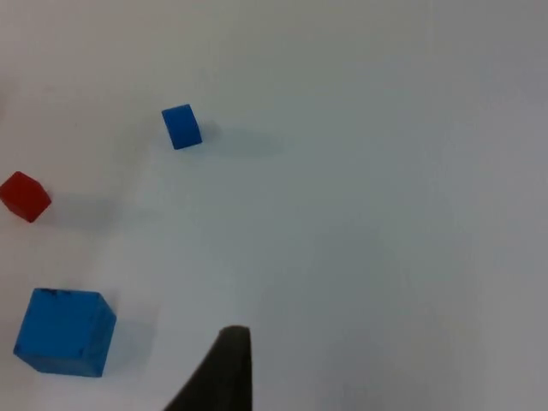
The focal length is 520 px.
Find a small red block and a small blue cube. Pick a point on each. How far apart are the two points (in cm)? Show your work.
Small red block: pixel (23, 194), depth ≈ 45.7 cm
Small blue cube: pixel (67, 327), depth ≈ 37.3 cm
Gap in the image plane ≈ 12.1 cm
Depth gap = 45.7 - 37.3 = 8.4 cm
Straight-line distance = sqrt(gap in the image plane^2 + depth gap^2) = sqrt(12.1^2 + 8.4^2) = 14.7 cm
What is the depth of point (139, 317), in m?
0.43
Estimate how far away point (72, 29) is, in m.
0.62
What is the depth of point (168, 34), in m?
0.61
